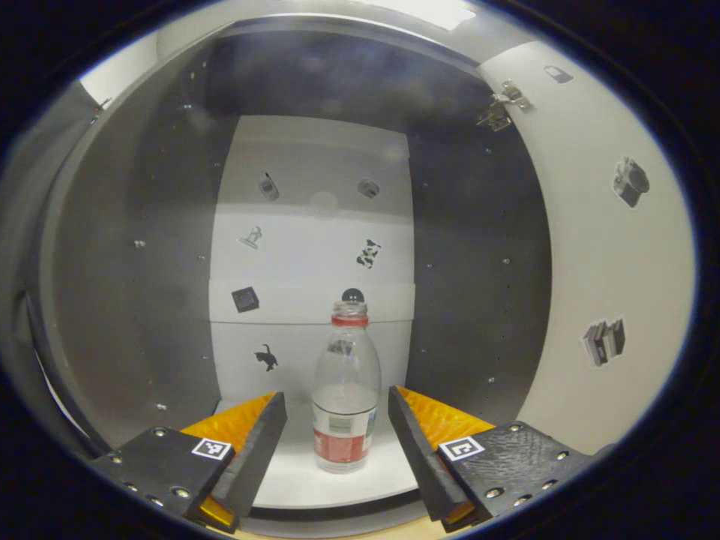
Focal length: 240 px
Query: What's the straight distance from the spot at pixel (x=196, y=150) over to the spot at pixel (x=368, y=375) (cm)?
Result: 34.9 centimeters.
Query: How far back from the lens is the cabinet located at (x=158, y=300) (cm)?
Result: 16.6 centimeters.
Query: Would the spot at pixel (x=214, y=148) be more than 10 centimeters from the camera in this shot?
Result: Yes.
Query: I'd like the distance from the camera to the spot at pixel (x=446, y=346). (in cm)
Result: 34.4 centimeters.
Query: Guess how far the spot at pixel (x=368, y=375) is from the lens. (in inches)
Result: 7.5 inches.
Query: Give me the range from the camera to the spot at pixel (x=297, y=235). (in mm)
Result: 391 millimeters.
